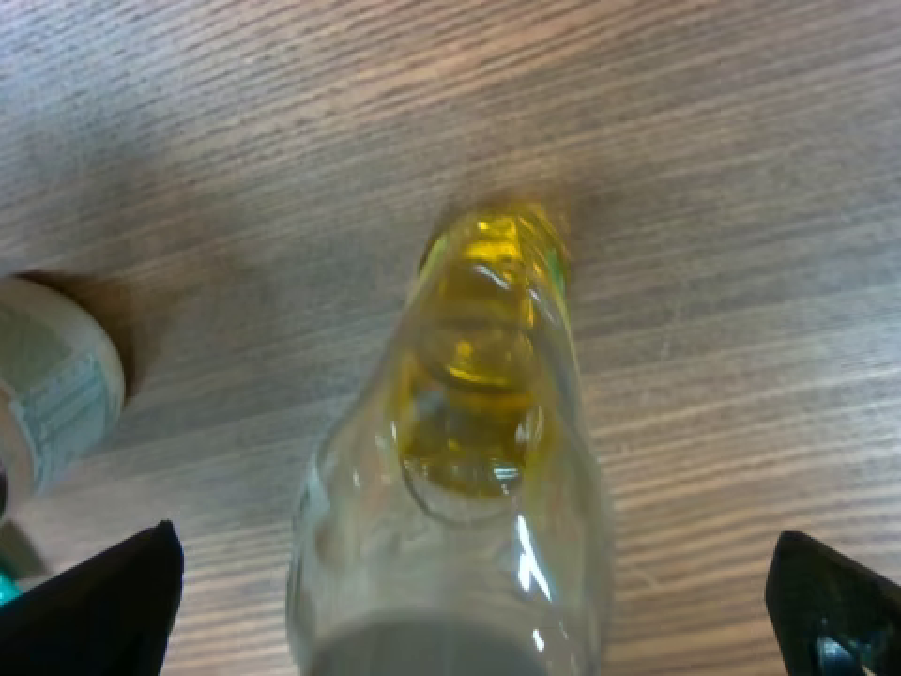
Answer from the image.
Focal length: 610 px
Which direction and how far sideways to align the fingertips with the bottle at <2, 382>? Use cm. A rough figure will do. 13 to the left
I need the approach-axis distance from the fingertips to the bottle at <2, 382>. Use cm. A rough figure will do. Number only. 8
